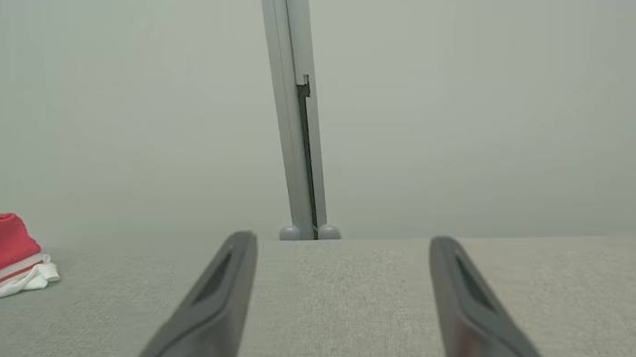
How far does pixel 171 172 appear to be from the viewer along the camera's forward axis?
793 mm

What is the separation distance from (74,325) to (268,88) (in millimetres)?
454

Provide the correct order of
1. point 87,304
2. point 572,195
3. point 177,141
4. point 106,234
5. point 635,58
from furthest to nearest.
point 106,234 > point 177,141 > point 572,195 > point 635,58 > point 87,304

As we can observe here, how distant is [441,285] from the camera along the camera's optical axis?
91 millimetres

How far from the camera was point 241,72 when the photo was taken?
0.711 meters

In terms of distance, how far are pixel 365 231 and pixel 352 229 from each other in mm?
24

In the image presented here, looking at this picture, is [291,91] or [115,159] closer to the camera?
[291,91]

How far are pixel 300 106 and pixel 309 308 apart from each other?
44.0 cm

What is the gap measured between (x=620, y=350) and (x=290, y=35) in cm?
58.5

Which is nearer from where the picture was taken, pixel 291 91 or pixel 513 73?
pixel 513 73

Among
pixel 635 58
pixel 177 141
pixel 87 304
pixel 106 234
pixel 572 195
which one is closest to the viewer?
pixel 87 304

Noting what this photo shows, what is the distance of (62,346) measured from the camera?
33.8 centimetres

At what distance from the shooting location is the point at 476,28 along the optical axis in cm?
62.2

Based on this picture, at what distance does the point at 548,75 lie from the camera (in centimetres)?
62.1

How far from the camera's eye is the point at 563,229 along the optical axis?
27.19 inches

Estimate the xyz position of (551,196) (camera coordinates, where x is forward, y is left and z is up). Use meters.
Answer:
(0.678, -0.371, -0.026)

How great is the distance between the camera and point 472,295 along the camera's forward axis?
0.085m

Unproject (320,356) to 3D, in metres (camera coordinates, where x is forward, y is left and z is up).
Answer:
(0.294, -0.002, -0.122)

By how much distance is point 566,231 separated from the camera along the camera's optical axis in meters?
0.690

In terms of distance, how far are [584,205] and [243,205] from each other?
0.568 meters

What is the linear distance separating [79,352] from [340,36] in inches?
20.58

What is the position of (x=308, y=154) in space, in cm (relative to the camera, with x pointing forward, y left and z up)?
(76.1, 1.5, 4.0)

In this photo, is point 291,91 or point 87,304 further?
point 291,91
